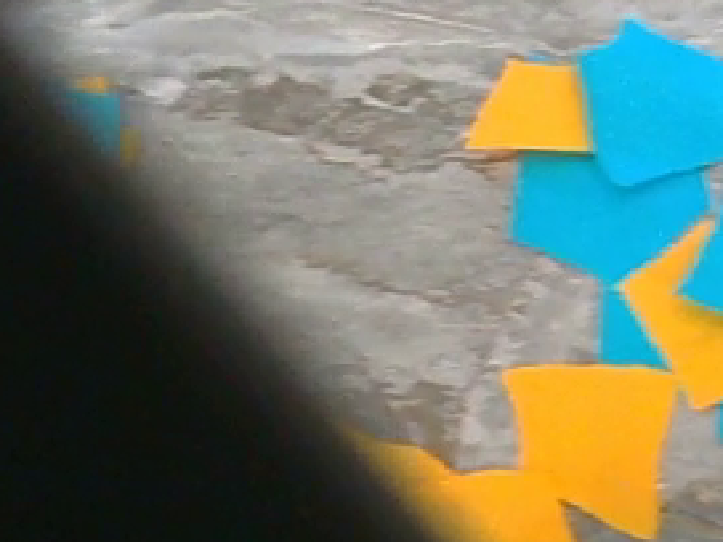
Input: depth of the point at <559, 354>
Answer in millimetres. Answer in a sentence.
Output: From the lens, the point at <559, 354> is about 309 mm away.
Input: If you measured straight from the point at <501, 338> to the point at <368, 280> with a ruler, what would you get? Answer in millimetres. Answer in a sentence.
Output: The distance of the point at <501, 338> from the point at <368, 280> is about 51 mm.
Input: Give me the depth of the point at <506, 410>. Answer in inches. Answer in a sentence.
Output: Looking through the camera, the point at <506, 410> is about 11.9 in away.
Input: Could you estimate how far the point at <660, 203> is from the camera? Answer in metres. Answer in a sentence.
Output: The z-distance from the camera to the point at <660, 203> is 0.329 m.
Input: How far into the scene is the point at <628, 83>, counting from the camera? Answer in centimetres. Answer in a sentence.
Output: In this image, the depth of the point at <628, 83> is roughly 35.8 cm.
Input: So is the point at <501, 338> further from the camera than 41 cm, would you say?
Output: No.
